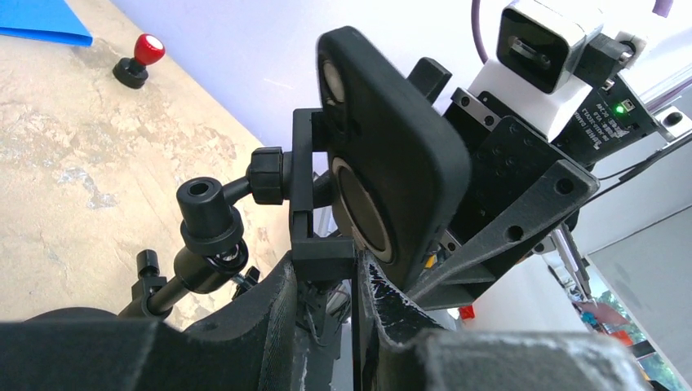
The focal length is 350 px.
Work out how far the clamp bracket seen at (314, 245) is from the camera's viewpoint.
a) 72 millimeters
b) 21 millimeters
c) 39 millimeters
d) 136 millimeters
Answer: d
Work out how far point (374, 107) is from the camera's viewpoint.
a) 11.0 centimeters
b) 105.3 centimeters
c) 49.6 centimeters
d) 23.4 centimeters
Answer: a
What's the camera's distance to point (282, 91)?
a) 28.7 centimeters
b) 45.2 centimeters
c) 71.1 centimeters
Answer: c
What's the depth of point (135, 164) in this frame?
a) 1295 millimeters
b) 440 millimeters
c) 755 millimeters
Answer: b
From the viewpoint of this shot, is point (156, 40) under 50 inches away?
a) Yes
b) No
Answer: a
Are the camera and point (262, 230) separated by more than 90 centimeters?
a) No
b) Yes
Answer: a
